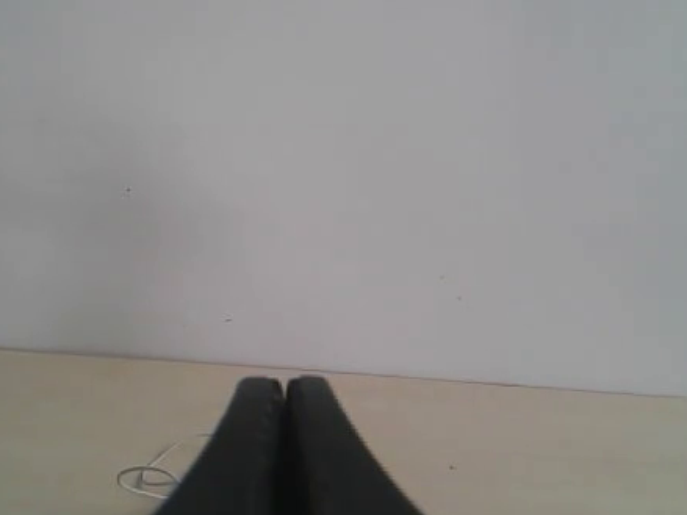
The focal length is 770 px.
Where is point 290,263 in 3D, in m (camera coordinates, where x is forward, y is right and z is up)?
(0.701, -0.048, -0.006)

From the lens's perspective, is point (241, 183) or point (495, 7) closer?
point (495, 7)

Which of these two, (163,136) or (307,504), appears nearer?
(307,504)

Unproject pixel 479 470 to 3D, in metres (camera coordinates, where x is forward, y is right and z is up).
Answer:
(0.591, 0.099, -0.156)

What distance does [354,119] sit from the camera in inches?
25.66

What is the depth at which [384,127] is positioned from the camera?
65.3 cm

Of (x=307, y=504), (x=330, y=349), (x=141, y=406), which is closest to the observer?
(x=307, y=504)

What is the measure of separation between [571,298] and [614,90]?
0.182 m

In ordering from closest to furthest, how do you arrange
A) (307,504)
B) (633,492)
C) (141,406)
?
(307,504) → (633,492) → (141,406)

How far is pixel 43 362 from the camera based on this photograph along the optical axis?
0.718 meters

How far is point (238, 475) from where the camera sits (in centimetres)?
8.7

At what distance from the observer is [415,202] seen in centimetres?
67.5

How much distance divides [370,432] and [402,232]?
17.4 cm

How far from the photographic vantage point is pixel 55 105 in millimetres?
661

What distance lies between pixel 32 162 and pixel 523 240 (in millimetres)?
443

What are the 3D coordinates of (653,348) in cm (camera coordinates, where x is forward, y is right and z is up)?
(71.2, 27.0, -7.9)

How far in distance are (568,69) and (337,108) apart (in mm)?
187

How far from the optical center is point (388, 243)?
2.261ft

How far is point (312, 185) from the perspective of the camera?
67.4 cm

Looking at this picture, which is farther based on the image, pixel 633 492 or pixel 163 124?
pixel 163 124

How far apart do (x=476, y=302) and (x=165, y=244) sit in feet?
0.943

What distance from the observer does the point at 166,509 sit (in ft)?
0.263

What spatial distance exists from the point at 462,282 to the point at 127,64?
350mm
